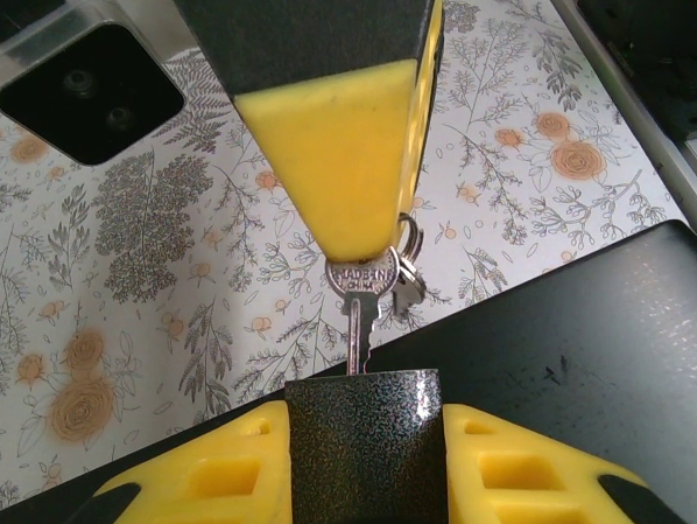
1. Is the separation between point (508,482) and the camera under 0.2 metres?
Yes
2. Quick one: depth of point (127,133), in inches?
Close to 5.7 inches.
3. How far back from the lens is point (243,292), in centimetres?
Roughly 33.1 centimetres from the viewpoint.
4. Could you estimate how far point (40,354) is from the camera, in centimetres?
It's about 32.9 centimetres away.
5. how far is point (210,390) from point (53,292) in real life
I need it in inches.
Approximately 6.4 inches.
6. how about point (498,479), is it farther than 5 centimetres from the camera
Yes
